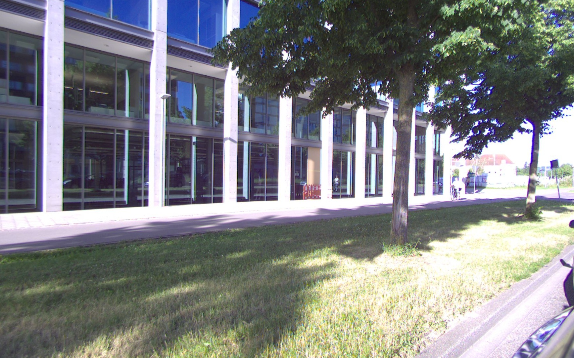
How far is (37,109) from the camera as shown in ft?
40.5

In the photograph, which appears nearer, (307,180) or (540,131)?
(540,131)

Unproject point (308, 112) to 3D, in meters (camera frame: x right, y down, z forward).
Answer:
(0.58, -1.74, 8.93)

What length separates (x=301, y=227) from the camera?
31.3ft

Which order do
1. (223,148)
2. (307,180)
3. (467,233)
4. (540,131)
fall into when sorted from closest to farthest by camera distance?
(467,233)
(540,131)
(223,148)
(307,180)

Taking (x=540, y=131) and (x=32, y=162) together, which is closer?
(x=32, y=162)

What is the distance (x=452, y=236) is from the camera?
820 cm

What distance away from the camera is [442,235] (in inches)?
336

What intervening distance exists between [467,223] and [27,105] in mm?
16258

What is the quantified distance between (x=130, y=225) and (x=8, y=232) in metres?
2.70

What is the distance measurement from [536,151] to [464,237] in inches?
311

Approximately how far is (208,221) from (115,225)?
2.62 metres

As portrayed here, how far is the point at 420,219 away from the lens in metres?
11.6

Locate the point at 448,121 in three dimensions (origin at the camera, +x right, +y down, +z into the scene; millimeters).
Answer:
(7158, -2482, 14931)

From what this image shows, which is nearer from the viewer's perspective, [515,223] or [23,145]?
[515,223]

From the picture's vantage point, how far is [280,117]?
62.3 feet

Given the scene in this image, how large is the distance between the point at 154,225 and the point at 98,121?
733cm

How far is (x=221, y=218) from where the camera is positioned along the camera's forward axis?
11.0 m

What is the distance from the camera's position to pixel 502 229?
9353 millimetres

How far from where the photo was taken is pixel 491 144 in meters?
14.2

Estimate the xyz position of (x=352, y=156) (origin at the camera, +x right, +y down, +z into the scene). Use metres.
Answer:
(5.19, -1.71, 26.27)

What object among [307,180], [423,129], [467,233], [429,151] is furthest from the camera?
[423,129]

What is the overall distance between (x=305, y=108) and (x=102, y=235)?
5947 mm
